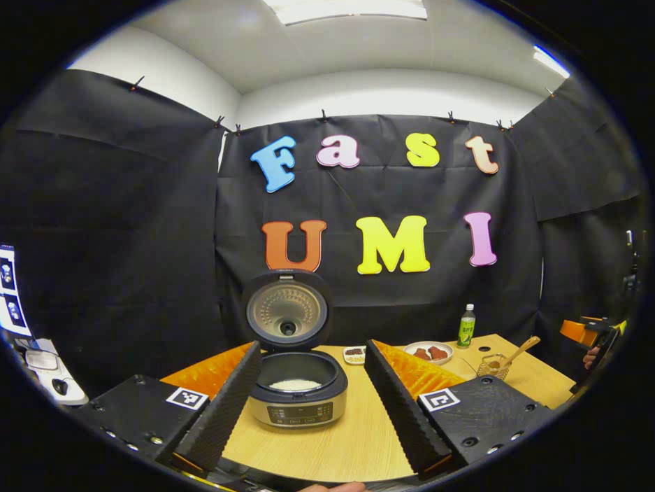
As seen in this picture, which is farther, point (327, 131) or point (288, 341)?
point (327, 131)

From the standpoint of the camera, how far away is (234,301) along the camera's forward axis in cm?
102.2

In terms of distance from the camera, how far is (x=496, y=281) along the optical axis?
0.878 metres

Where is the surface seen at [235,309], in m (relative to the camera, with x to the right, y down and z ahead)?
(-0.467, 0.366, 1.019)

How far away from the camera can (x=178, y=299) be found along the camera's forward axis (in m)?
0.803

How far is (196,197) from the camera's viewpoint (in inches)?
36.67

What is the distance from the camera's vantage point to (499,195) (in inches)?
34.86

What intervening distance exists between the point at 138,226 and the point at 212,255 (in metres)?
0.429

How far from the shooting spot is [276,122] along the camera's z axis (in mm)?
1119

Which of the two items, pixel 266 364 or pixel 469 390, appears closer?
pixel 469 390

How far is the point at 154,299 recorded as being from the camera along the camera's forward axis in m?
0.693

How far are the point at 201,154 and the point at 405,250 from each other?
1165 millimetres

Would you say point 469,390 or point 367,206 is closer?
point 469,390

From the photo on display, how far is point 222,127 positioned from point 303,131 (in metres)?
0.508

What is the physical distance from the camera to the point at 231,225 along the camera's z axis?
1.046m

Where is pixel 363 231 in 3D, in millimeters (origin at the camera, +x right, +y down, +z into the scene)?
(168, -77, 1018)

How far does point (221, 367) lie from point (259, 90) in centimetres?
250.2

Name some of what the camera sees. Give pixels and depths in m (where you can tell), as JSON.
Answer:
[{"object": "wooden desk", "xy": [324, 448]}, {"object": "rice cooker", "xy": [296, 394], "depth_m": 0.313}]
